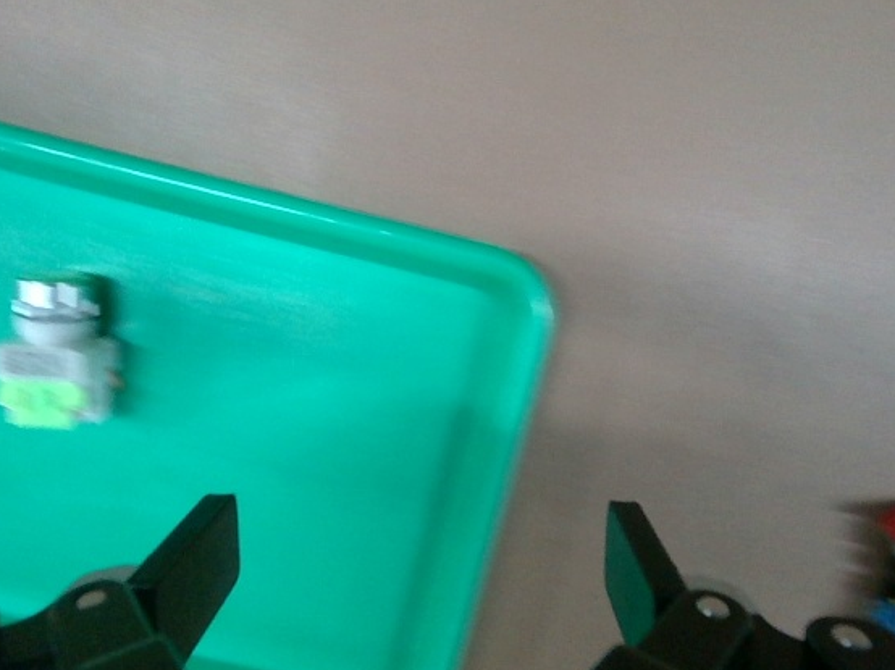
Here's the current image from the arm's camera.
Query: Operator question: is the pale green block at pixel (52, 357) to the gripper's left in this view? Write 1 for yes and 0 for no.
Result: 1
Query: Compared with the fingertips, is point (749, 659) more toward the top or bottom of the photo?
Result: Bottom
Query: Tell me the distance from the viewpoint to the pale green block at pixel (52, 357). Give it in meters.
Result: About 0.255m
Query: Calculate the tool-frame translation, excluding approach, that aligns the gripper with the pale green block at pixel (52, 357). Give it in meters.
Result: Left 0.158m, up 0.031m
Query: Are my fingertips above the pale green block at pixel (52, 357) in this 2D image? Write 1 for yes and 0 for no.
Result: 0
